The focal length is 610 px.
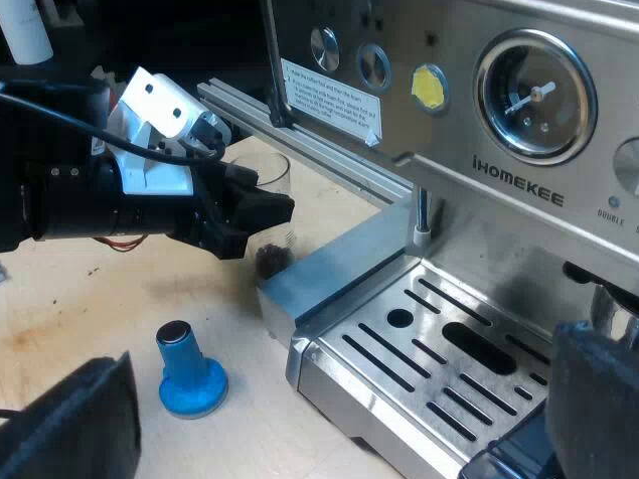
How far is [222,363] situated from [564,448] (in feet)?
1.37

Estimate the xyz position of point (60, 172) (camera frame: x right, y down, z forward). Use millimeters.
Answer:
(-155, -40, 374)

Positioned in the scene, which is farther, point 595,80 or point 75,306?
point 75,306

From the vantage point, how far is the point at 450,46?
0.22 meters

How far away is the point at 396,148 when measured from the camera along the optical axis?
0.888ft

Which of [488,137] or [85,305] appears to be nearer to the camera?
[488,137]

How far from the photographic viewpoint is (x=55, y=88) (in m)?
0.35

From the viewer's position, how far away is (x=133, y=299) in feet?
1.87

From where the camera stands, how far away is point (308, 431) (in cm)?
44.2

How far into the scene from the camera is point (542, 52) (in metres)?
0.19

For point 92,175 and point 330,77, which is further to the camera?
point 92,175

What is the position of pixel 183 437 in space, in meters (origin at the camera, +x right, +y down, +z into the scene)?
(-0.099, 0.144, 0.449)

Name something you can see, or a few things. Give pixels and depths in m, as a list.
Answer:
- drip tray (430, 330): 0.431 m
- worktop (118, 300): 0.570 m
- stainless-steel espresso machine (500, 189): 0.234 m

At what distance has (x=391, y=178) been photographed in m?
0.64

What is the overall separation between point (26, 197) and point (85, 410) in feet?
1.06

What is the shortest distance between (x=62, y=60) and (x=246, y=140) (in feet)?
2.13

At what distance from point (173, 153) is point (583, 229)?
299 mm

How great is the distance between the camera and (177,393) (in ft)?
1.50
